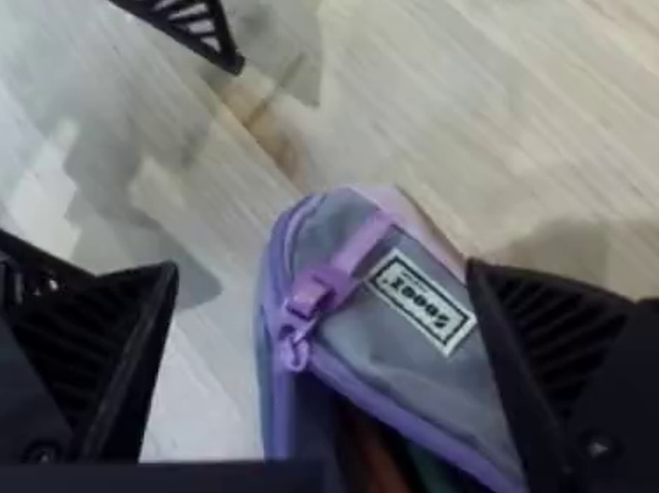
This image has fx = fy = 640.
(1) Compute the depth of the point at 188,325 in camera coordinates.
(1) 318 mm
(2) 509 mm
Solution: 1
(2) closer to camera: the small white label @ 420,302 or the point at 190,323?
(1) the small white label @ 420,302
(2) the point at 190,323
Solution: 1
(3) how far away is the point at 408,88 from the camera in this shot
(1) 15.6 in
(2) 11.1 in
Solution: 2
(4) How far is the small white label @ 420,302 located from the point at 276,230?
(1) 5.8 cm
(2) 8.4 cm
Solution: 1
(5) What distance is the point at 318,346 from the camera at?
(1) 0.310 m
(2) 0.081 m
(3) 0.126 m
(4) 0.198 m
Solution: 4
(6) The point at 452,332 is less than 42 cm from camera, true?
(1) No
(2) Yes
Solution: 2
